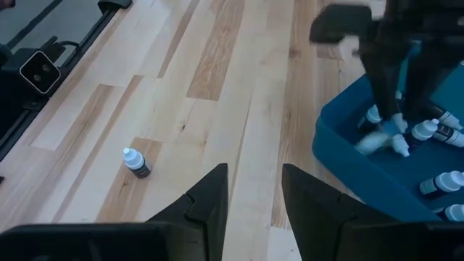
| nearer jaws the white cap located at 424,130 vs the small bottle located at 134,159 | small bottle |
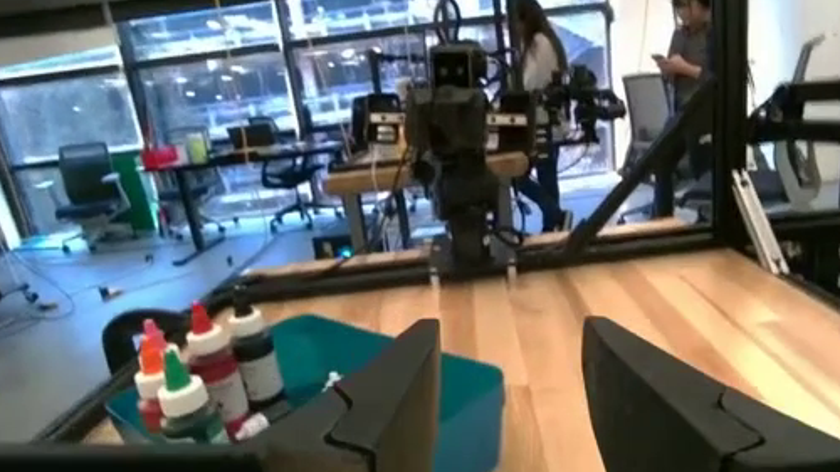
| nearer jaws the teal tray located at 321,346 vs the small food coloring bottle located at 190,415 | small food coloring bottle |
